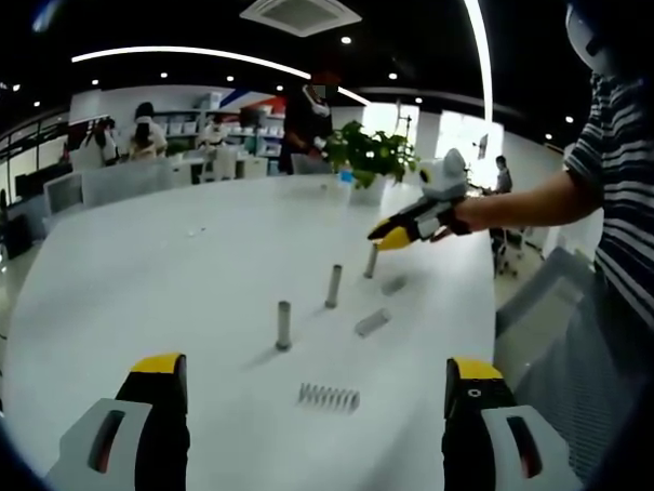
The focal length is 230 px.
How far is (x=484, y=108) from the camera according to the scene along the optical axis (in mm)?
3404

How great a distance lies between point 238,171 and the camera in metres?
2.840

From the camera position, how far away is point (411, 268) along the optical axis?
1.373 ft

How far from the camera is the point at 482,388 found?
0.063 meters

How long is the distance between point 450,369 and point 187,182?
9.557ft

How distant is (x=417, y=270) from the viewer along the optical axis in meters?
0.412

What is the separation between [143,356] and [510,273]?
11.592ft

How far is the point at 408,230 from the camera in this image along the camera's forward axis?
0.323 metres

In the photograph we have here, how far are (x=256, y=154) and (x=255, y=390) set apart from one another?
4.345 m

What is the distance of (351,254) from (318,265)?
0.085 m

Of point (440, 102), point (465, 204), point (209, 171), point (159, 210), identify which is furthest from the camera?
point (440, 102)

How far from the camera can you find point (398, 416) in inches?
5.99

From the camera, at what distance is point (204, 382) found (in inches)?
6.22

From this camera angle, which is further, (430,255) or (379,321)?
(430,255)

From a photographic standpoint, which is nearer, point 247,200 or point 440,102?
point 247,200

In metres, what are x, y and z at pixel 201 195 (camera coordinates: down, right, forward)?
(-0.196, -0.477, 0.767)

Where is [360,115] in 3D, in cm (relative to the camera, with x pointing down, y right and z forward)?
(-340.6, 89.0, 525.0)

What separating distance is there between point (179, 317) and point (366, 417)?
23.1 cm

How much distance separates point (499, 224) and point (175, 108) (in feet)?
17.292

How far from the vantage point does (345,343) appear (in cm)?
23.5

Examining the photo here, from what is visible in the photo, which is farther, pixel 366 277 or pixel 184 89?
pixel 184 89

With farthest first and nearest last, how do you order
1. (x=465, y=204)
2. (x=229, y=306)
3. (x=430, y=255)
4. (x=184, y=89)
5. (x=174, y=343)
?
(x=184, y=89) → (x=430, y=255) → (x=465, y=204) → (x=229, y=306) → (x=174, y=343)

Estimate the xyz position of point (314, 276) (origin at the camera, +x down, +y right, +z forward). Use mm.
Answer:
(48, -20, 355)
